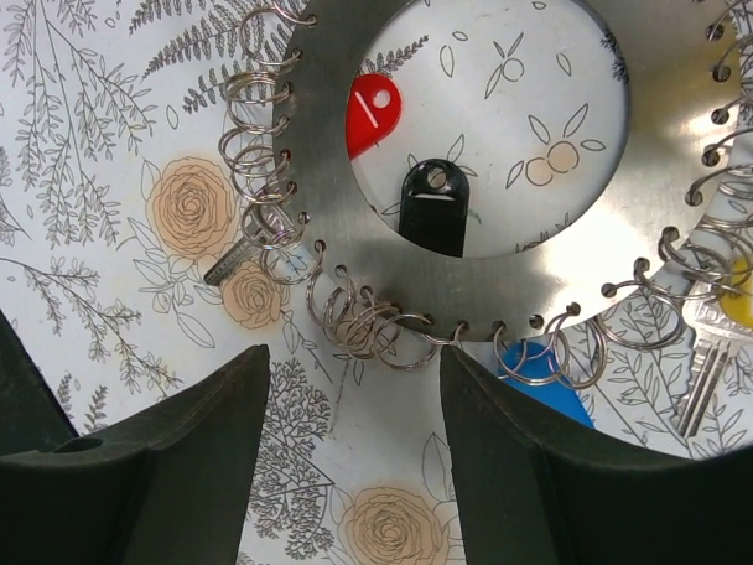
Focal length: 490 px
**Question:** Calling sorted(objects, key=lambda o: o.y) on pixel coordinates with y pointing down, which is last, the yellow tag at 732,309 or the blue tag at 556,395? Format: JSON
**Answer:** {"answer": "the blue tag"}

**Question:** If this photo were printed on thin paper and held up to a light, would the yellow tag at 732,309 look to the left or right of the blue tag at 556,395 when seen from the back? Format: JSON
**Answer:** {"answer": "left"}

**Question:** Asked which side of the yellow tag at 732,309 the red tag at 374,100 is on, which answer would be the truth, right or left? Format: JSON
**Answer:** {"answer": "left"}

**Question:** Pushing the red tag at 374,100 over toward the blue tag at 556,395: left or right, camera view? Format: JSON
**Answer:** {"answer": "right"}

